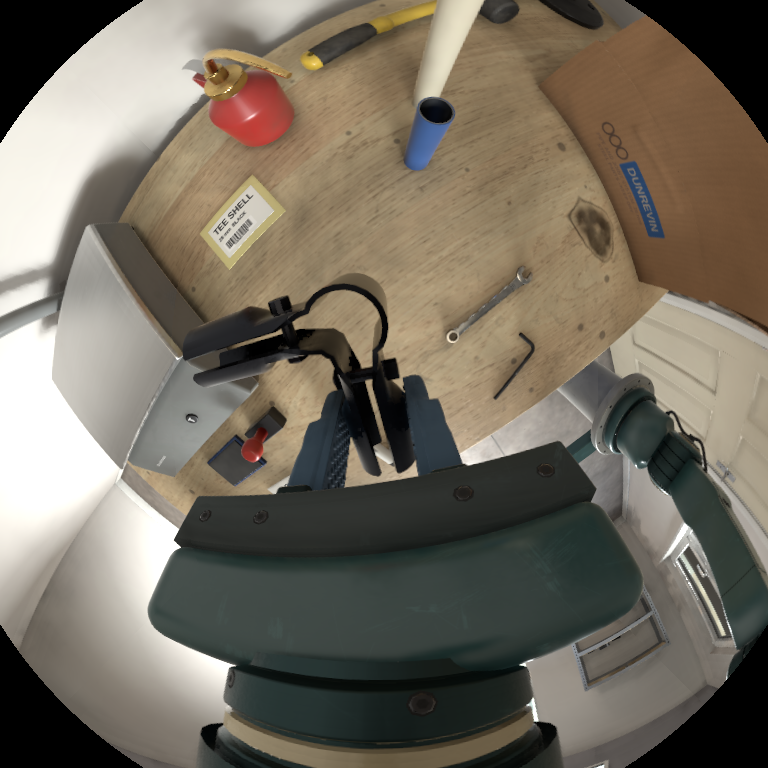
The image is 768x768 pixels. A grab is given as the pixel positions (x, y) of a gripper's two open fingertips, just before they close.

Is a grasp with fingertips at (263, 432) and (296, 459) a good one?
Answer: No

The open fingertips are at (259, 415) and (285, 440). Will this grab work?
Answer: No

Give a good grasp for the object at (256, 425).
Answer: [[244, 429], [269, 452]]

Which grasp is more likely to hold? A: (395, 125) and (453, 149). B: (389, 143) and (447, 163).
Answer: A

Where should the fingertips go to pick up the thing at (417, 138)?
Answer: [[400, 117], [457, 138]]

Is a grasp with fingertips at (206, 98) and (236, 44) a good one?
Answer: Yes

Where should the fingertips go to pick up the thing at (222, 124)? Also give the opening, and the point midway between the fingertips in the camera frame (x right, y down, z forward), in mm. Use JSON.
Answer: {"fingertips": [[200, 91], [233, 44]], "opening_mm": 49, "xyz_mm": [-120, -228, 68]}

